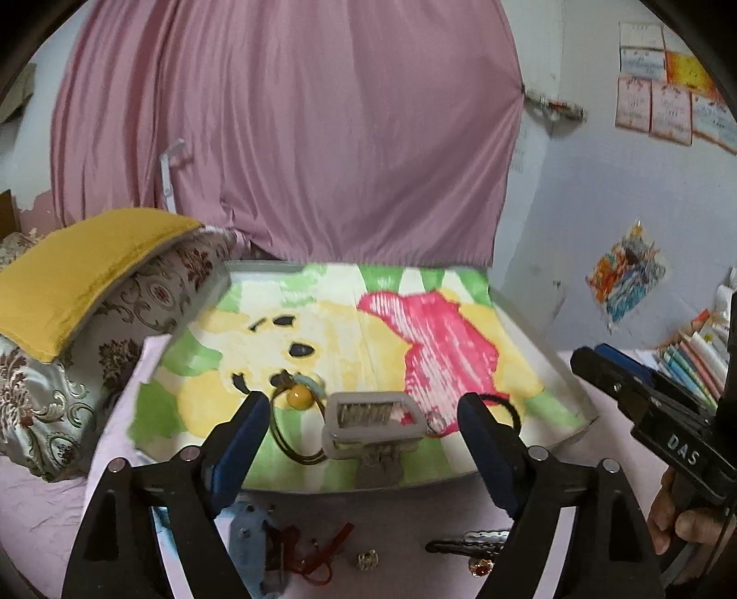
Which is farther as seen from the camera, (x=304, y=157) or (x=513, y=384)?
(x=304, y=157)

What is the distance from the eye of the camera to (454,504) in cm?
15.1

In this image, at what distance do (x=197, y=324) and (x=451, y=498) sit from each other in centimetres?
24.8

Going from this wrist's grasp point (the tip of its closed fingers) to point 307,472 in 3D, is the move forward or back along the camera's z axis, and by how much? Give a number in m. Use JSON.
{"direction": "forward", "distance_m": 0.023}

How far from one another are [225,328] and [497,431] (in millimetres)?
244

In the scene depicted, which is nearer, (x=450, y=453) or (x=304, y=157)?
(x=450, y=453)

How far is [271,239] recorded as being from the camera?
120.1 cm

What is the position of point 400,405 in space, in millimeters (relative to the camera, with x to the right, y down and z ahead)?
(24, 55, 180)

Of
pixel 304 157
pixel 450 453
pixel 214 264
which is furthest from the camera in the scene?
pixel 304 157

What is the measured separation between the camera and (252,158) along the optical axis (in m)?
0.96

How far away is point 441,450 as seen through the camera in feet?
0.59

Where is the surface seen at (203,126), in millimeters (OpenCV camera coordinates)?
(-679, -826, 842)

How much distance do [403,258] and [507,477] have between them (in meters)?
1.30

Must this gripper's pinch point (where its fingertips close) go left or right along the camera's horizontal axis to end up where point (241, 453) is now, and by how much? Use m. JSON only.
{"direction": "left", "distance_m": 0.039}

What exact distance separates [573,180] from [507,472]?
4.733ft

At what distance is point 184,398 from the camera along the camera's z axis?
16.9 centimetres

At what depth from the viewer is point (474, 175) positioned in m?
1.09

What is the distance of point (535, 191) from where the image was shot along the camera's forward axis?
117.9 centimetres

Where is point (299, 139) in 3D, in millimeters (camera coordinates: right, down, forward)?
(-259, -723, 940)

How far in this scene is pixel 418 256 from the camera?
51.56 inches

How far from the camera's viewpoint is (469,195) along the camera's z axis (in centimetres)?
114.2

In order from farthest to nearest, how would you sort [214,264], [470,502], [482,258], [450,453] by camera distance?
[482,258] → [214,264] → [450,453] → [470,502]

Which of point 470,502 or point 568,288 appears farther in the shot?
point 568,288

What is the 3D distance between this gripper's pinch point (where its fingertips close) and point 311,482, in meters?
0.07

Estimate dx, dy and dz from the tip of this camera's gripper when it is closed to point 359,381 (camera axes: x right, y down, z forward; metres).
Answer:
(-0.004, 0.014, 0.096)

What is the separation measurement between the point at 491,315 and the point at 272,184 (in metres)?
1.06

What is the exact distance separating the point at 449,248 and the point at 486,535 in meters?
1.31
